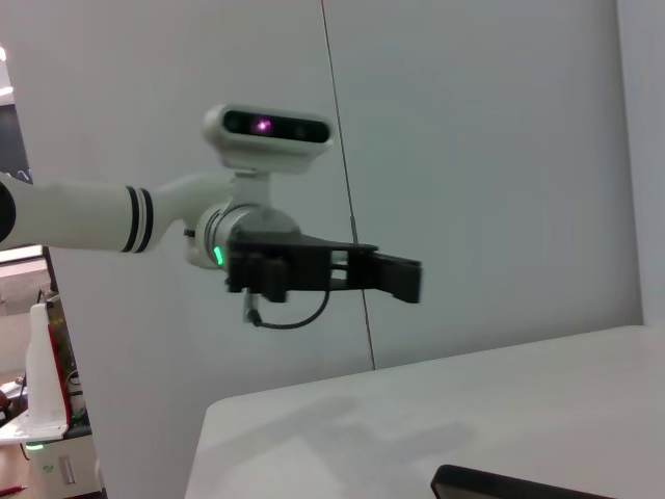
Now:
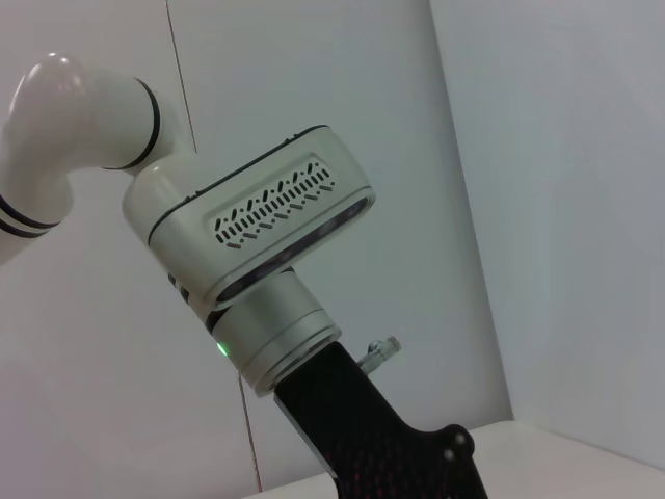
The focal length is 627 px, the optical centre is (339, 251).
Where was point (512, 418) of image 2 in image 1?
[642, 323]
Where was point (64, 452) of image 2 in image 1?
[196, 316]
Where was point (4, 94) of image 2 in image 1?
out of view
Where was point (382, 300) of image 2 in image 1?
[511, 192]
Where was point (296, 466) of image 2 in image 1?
[409, 348]
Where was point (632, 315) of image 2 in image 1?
out of view
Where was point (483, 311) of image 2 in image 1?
[623, 209]
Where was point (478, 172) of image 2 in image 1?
[638, 51]
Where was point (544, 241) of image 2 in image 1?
out of view
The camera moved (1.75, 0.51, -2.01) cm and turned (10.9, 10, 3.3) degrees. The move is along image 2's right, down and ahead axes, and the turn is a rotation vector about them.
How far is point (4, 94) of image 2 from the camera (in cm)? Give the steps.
In image 1: out of view, so can't triangulate
Depth by eye: about 72.7 cm
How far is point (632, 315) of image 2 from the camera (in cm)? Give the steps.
In image 1: out of view, so can't triangulate
Depth by eye: about 63.9 cm
